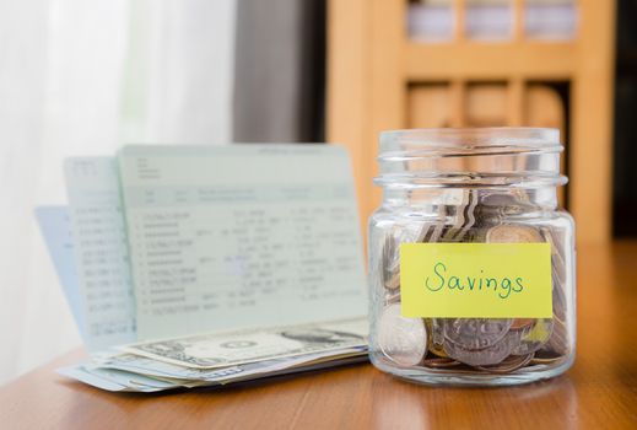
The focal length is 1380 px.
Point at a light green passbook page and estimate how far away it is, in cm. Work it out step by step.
Location: (242, 237)
Edges: (129, 230), (360, 245)
Span in pixels = sqrt((360 - 129)**2 + (245 - 230)**2) = 231 px
Actual span ~ 10.5 cm
Depth = focal length * actual span / span in pixels = 1380 * 10.5 / 231 = 62.7 cm
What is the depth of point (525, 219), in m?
0.499
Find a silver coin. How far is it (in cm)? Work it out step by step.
Location: (485, 353)
Edges: (447, 354), (518, 342)
Span in pixels = sqrt((518 - 447)**2 + (354 - 342)**2) = 72 px
Actual span ~ 2.5 cm
Depth = focal length * actual span / span in pixels = 1380 * 2.5 / 72 = 47.9 cm
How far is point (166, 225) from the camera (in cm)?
60.8
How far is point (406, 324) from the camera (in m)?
0.493
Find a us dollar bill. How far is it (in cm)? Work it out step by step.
Location: (254, 345)
Edges: (124, 350), (365, 333)
Span in pixels = sqrt((365 - 124)**2 + (350 - 333)**2) = 242 px
Actual span ~ 9.6 cm
Depth = focal length * actual span / span in pixels = 1380 * 9.6 / 242 = 54.7 cm
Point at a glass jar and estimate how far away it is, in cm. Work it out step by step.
Location: (471, 258)
Edges: (467, 130), (476, 383)
Span in pixels = sqrt((476 - 467)**2 + (383 - 130)**2) = 253 px
Actual span ~ 9.1 cm
Depth = focal length * actual span / span in pixels = 1380 * 9.1 / 253 = 49.6 cm
